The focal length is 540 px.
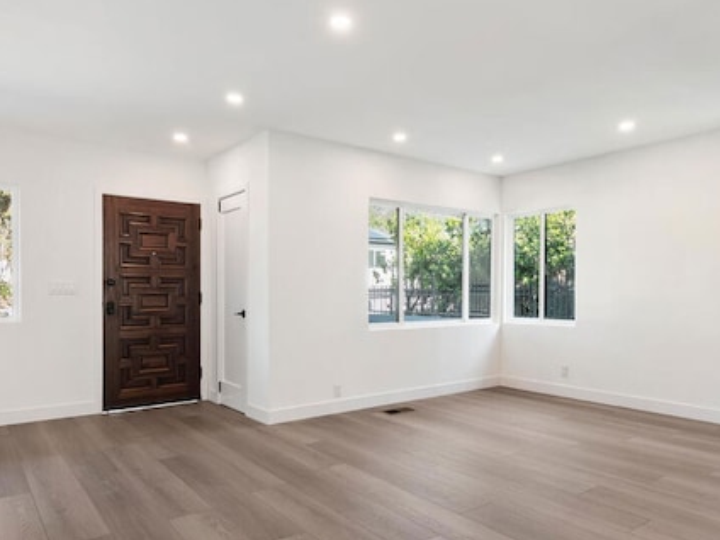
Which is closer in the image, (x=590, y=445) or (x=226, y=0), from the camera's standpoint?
(x=226, y=0)

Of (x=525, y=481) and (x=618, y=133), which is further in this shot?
(x=618, y=133)

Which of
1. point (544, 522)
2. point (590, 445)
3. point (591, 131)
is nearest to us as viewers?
point (544, 522)

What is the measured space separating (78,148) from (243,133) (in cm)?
170

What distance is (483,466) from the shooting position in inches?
146

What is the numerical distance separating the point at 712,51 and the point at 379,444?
3549mm

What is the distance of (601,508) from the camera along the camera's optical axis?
295cm

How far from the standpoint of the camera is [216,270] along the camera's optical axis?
6071mm

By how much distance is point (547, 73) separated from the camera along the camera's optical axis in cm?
374

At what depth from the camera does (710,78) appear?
3770 mm

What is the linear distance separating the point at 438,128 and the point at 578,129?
129 centimetres

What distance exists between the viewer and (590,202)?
5.97 meters

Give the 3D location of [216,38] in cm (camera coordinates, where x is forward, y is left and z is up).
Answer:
(326, 84, 136)

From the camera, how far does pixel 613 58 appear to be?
348cm

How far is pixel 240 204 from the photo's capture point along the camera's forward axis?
219 inches

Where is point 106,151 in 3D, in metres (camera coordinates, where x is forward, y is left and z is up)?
(5.57, 2.56, 1.19)

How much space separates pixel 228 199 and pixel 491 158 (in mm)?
2938

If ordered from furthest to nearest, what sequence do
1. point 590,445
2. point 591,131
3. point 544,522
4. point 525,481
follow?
1. point 591,131
2. point 590,445
3. point 525,481
4. point 544,522

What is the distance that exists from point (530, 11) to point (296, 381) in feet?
11.8

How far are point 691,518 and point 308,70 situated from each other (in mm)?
3559

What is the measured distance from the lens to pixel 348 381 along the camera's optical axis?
546cm

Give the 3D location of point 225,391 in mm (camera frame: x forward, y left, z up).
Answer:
(5841, 1472, -1333)

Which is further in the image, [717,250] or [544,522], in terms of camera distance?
[717,250]
